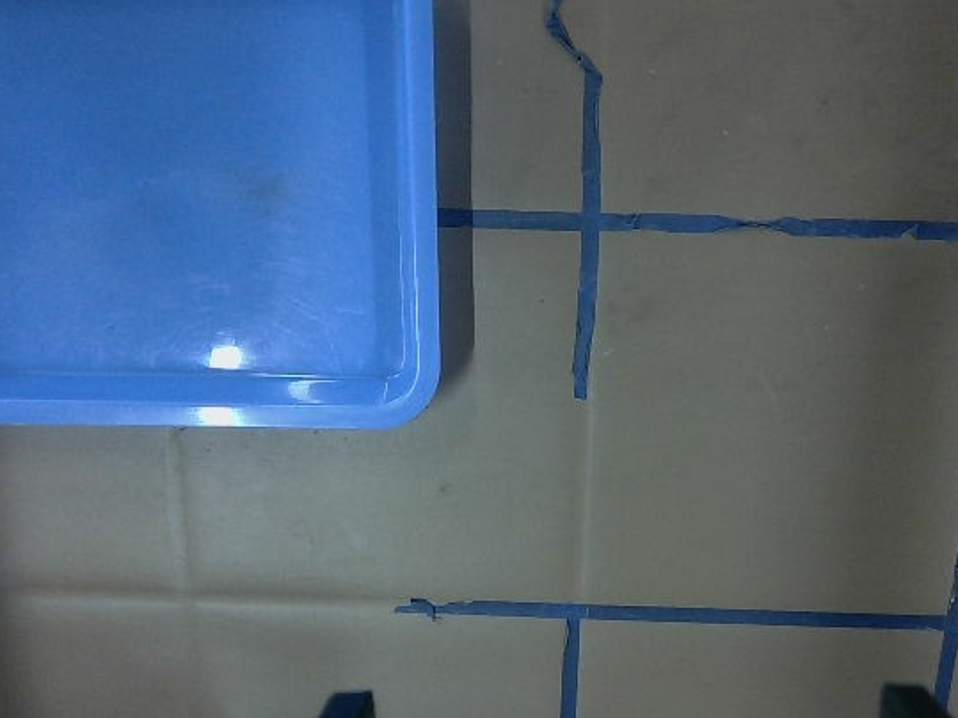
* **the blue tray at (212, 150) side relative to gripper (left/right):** left
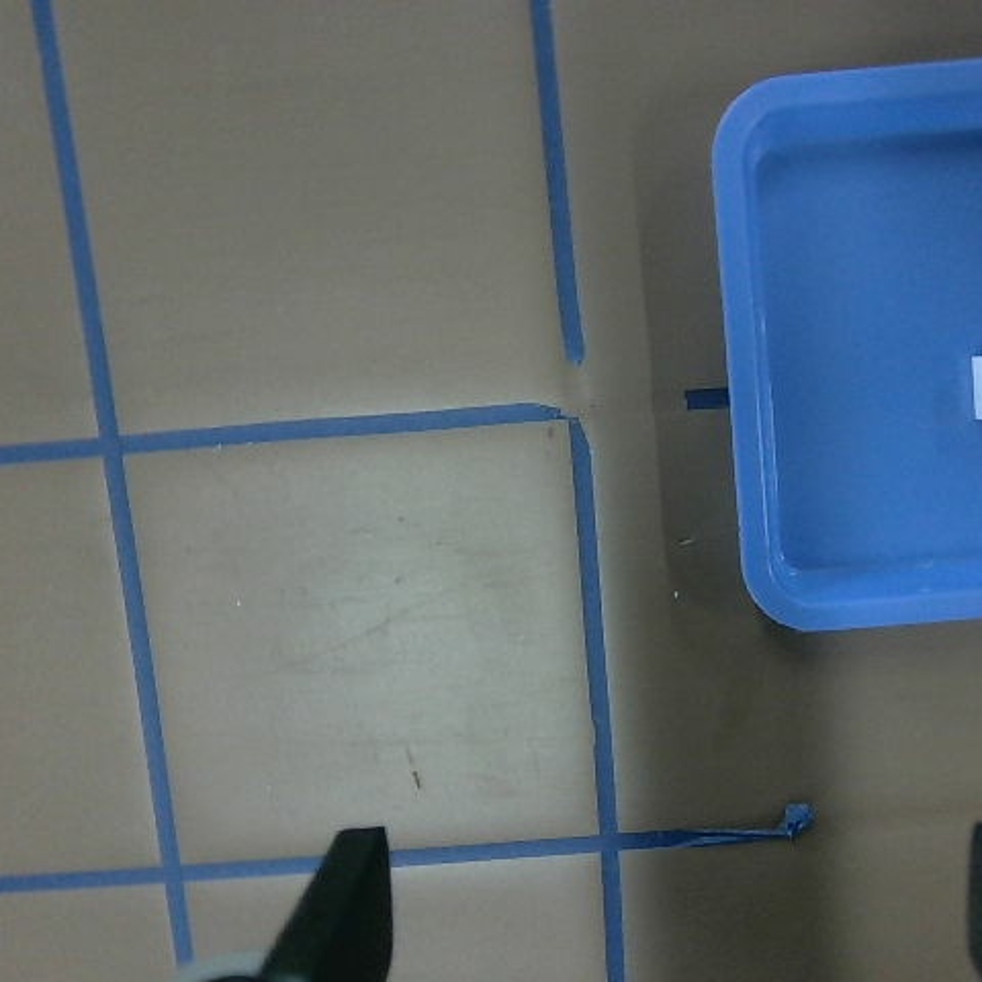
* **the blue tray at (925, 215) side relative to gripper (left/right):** right
